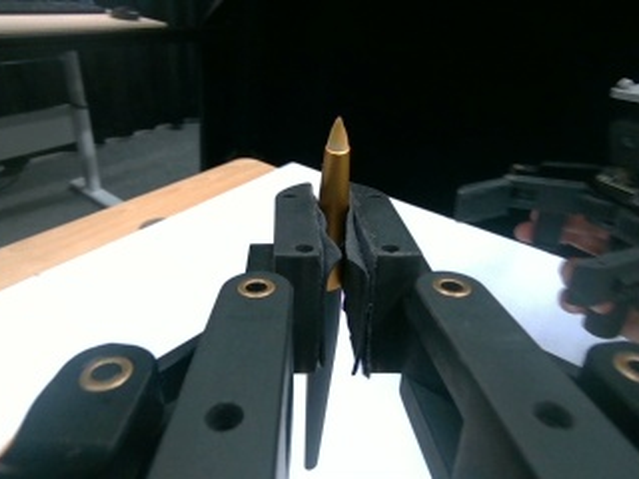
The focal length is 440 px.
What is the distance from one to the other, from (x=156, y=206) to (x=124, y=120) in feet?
6.641

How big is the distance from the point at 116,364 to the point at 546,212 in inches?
11.71

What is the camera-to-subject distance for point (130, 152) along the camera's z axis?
2241mm

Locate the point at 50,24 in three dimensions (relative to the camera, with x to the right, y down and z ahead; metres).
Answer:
(-0.699, -0.559, 1.085)

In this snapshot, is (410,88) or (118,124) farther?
(118,124)

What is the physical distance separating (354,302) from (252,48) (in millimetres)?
1362

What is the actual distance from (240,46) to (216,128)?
28.9cm

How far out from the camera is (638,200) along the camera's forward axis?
0.833 feet

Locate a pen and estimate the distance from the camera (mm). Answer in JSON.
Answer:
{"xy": [334, 158], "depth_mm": 107}

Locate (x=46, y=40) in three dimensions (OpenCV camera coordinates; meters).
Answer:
(-0.656, -0.479, 1.003)

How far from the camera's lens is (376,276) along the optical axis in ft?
0.273

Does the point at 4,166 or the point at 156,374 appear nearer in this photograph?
the point at 156,374

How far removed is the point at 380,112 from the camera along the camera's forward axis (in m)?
1.121

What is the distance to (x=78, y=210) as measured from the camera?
1709 millimetres

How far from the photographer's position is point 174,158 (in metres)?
2.226

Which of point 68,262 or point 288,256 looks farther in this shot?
point 68,262

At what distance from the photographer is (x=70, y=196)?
5.885 ft

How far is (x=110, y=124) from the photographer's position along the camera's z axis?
223.7 centimetres
